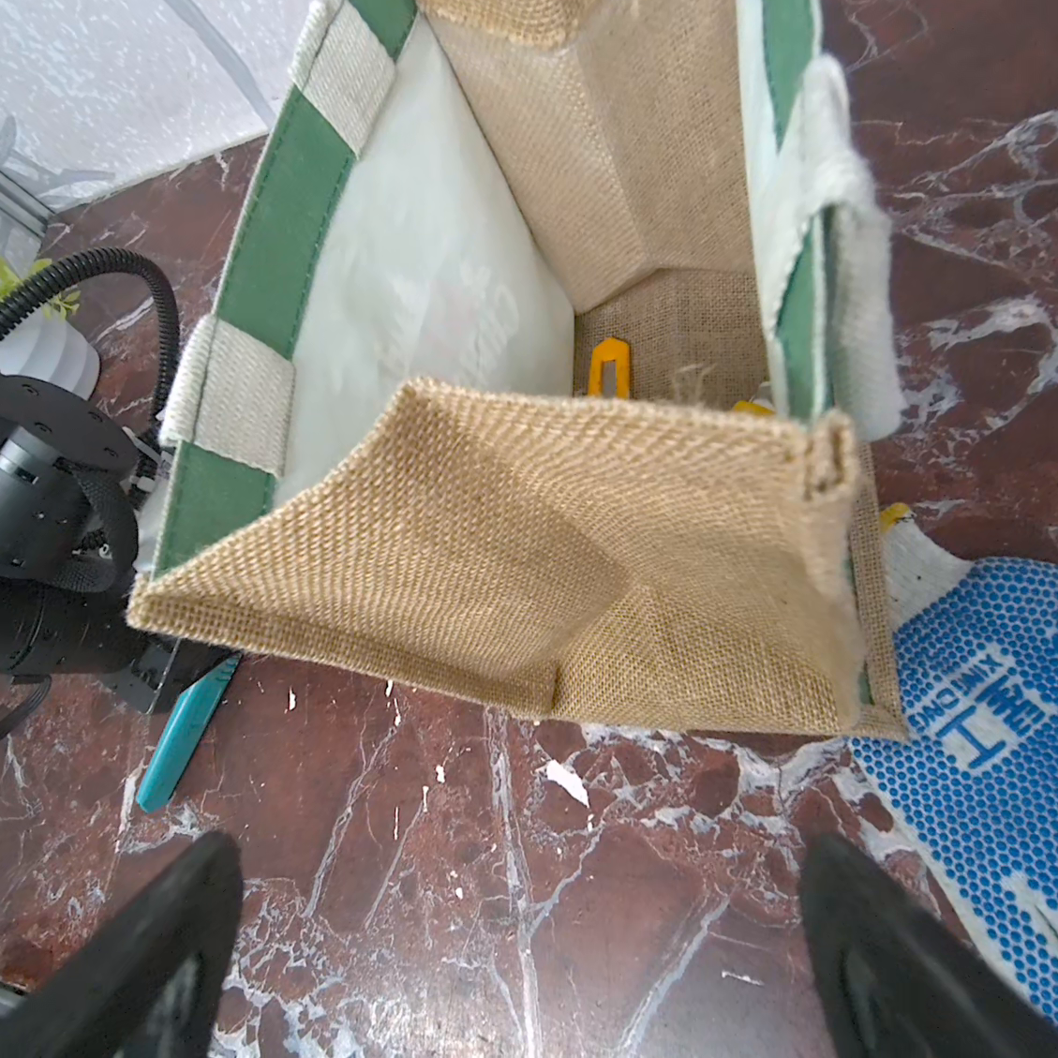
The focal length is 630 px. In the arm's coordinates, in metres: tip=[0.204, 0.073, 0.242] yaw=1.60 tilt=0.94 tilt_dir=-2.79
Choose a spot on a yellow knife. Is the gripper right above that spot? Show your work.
Yellow knife: pixel (611, 367)
Going straight down, the gripper lands at: (715, 815)
Error right in the picture ≈ -0.034 m
Error up in the picture ≈ 0.231 m
Picture right, in the arm's axes = (cos(yaw), sin(yaw)) = (cos(1.60), sin(1.60)) = (-0.029, 1.000)
Picture up, in the arm's axes = (-sin(yaw), cos(yaw)) = (-1.000, -0.029)
Move = error right × picture right + error up × picture up = -0.034 × (-0.029, 1.000) + 0.231 × (-1.000, -0.029) = (-0.230, -0.041) m
New position = tip + move = (0.204, 0.073) + (-0.230, -0.041) = (-0.026, 0.032) m
Length of the move = √((-0.230)² + (-0.041)²) = 0.234 m
Lined up (within 0.02 m)? 0.234 ≥ 0.02, so no
